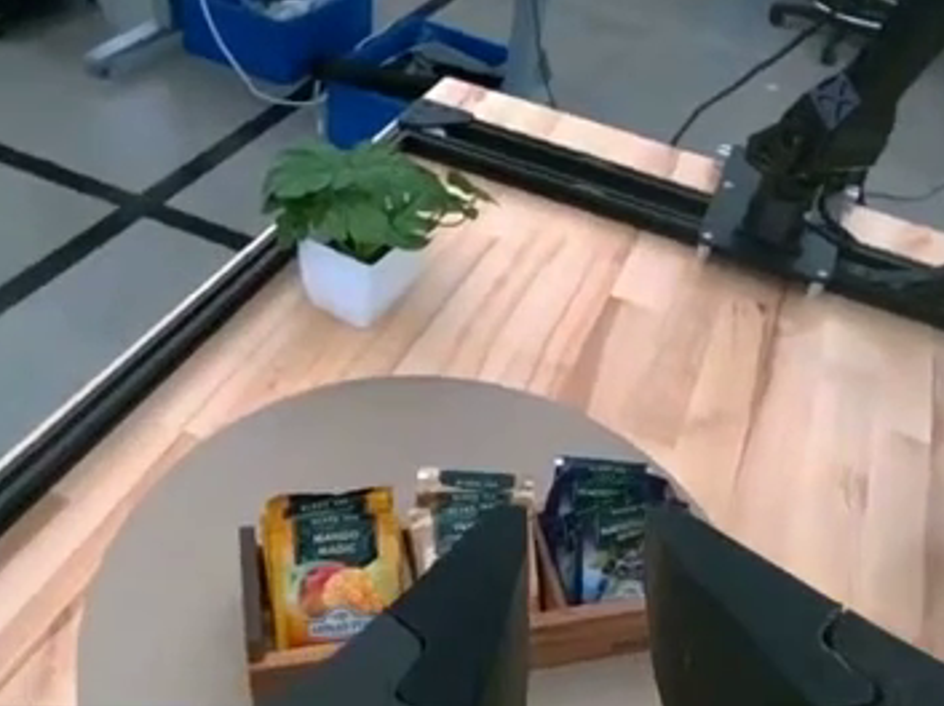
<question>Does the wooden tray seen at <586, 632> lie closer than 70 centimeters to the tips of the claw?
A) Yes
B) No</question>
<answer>A)</answer>
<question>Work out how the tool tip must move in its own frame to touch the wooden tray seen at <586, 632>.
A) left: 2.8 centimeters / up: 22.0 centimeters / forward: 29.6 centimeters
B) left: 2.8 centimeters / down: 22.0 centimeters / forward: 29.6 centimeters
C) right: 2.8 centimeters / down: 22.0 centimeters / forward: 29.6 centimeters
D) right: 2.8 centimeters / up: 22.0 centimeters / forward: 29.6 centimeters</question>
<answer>C)</answer>
